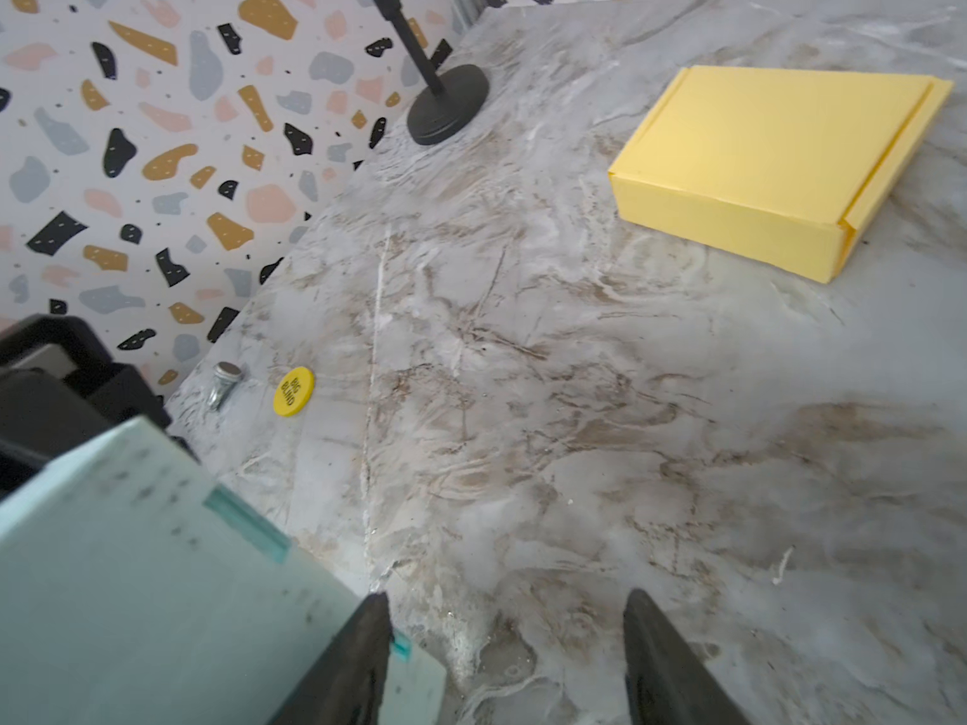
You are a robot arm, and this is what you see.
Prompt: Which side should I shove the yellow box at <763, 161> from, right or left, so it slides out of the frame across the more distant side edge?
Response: right

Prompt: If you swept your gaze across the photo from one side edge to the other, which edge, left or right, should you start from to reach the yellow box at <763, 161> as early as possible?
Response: right

